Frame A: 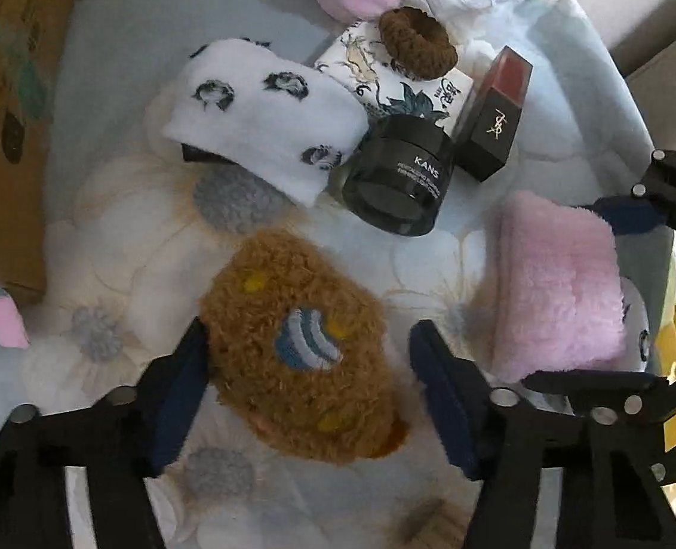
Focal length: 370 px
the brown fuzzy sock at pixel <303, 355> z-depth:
10.6 centimetres.
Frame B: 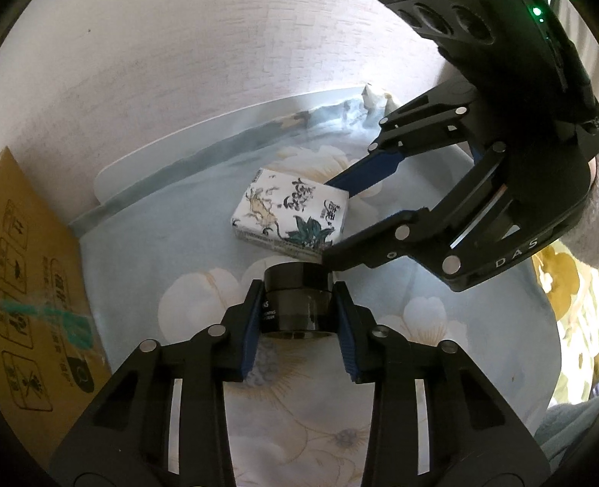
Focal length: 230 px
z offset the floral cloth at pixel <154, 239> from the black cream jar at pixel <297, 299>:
4.8 centimetres.
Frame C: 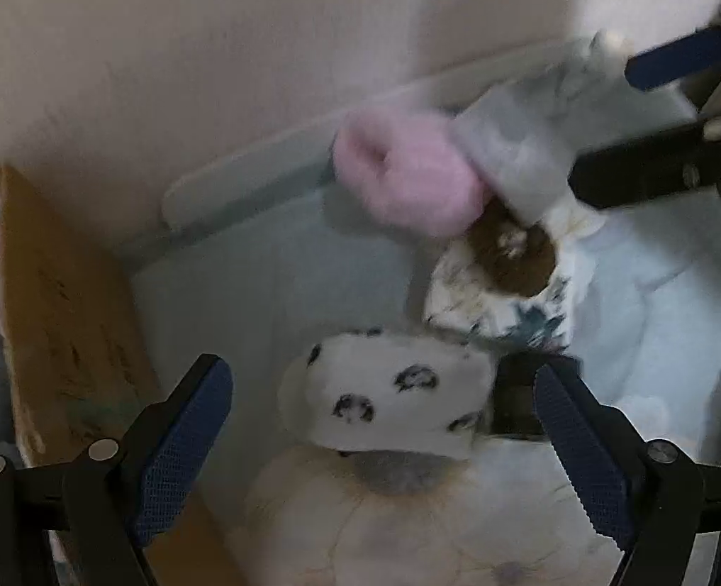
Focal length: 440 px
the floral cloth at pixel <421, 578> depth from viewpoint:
15.9 centimetres.
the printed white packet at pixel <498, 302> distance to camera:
19.5 centimetres.
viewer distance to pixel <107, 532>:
5.6 centimetres.
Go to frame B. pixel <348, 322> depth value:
8.8 centimetres.
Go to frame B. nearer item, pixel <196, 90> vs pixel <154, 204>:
Pixel <196, 90>.
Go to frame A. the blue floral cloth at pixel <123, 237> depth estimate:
12.7 centimetres.
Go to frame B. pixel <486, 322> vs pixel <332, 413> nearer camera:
Pixel <332, 413>.
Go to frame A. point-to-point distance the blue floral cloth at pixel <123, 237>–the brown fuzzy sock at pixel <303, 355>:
8.6 centimetres.
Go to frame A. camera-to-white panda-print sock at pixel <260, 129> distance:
12.2 centimetres.
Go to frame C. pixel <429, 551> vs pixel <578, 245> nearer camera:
Pixel <429, 551>.
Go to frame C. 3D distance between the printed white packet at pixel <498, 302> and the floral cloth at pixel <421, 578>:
13.1 centimetres.
